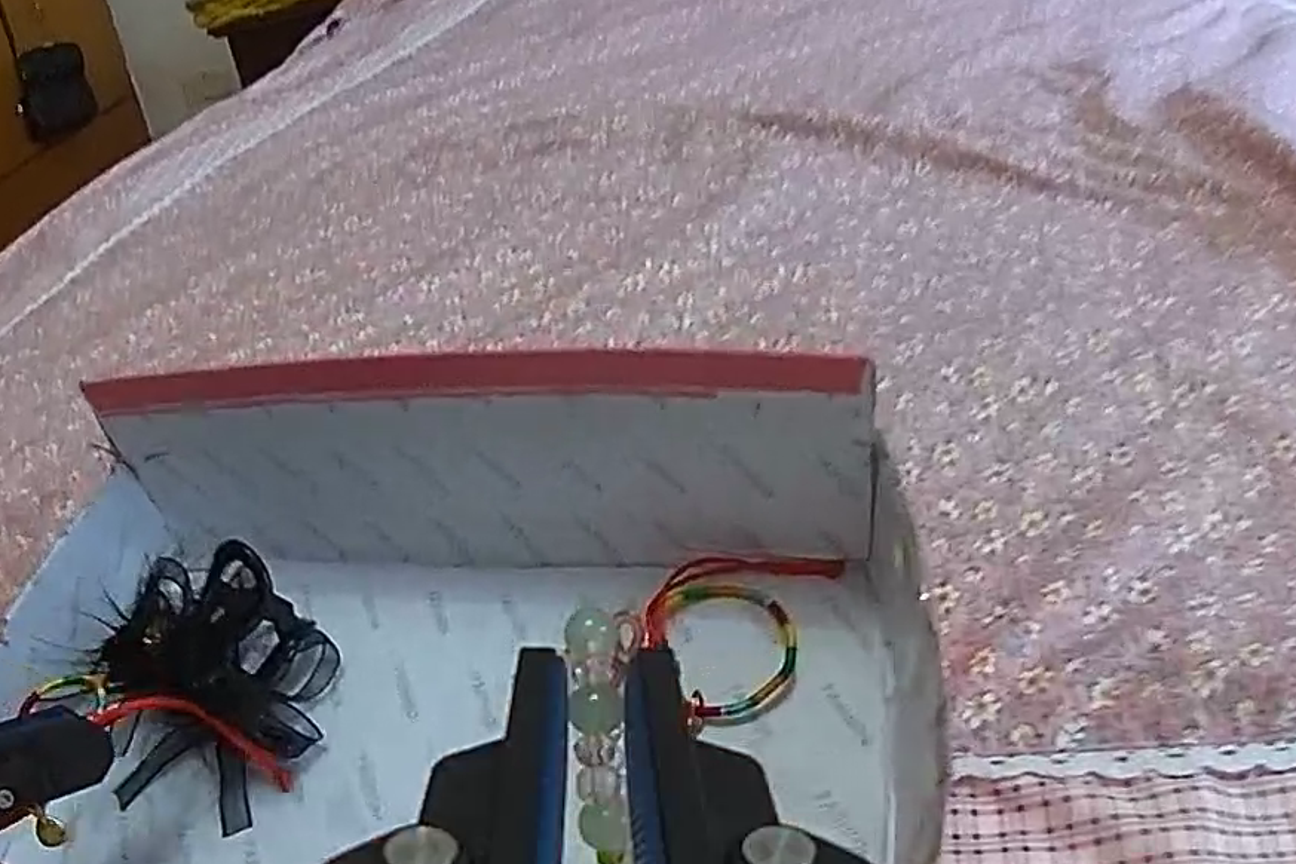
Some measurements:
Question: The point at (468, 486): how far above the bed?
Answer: Its height is 0.034m.

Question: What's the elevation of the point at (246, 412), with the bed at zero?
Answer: Its height is 0.068m.

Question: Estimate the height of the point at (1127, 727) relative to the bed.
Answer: Its height is 0.000m.

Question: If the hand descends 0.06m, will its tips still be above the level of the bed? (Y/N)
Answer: Y

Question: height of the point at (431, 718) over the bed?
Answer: Its height is 0.000m.

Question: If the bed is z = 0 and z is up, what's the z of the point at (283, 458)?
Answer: Its height is 0.047m.

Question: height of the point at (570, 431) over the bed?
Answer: It's 0.057m up.

